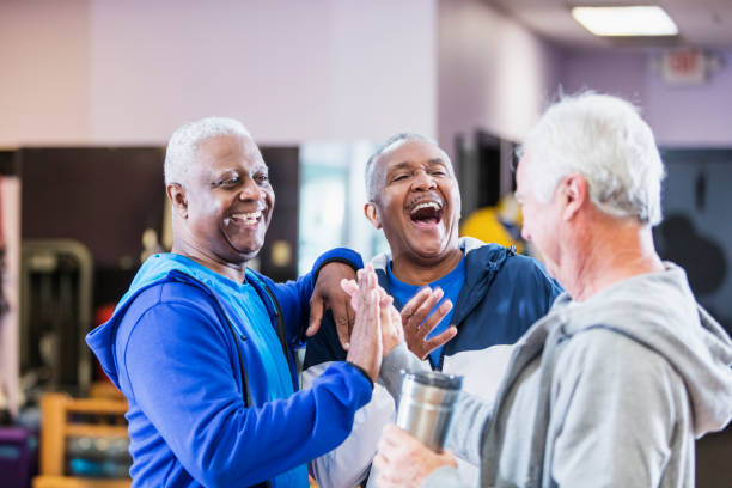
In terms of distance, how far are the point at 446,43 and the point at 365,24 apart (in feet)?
1.48

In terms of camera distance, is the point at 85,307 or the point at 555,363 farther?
the point at 85,307

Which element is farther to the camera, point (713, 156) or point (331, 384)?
point (713, 156)

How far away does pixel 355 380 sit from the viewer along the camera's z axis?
58.1 inches

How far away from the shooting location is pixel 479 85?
557cm

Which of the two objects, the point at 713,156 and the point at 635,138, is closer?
the point at 635,138

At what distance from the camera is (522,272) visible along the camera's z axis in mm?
1881

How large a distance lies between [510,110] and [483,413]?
5.30m

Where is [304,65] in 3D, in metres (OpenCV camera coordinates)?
(-0.33, -0.95, 4.79)

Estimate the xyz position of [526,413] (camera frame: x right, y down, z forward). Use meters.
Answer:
(0.22, 0.24, 1.25)

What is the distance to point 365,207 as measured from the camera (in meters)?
2.11

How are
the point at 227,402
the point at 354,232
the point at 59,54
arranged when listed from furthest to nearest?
the point at 59,54
the point at 354,232
the point at 227,402

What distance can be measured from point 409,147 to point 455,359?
50 centimetres

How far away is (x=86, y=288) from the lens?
4.82 meters

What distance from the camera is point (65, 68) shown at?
5.12 metres

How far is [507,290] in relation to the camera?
1854 mm

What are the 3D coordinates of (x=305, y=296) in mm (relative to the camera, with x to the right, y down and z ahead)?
(-132, 114, 1968)

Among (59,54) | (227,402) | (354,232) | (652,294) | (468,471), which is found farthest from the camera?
(59,54)

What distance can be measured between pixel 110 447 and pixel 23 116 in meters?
2.12

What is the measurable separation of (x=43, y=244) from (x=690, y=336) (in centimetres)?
434

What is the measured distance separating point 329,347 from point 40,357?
3418 mm

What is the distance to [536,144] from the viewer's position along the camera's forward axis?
1262mm

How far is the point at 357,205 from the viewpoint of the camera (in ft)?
14.2
